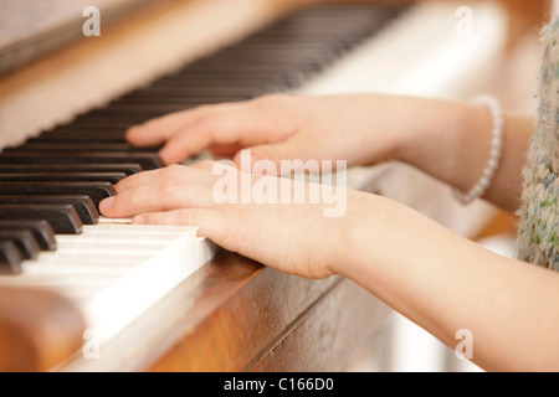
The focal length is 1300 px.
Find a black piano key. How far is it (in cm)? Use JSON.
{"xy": [78, 147], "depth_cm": 71.5}
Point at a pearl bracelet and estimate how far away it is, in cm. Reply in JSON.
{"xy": [492, 153], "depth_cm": 77.8}
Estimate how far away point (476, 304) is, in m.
0.562
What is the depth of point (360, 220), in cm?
58.3
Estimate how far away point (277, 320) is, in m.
0.606
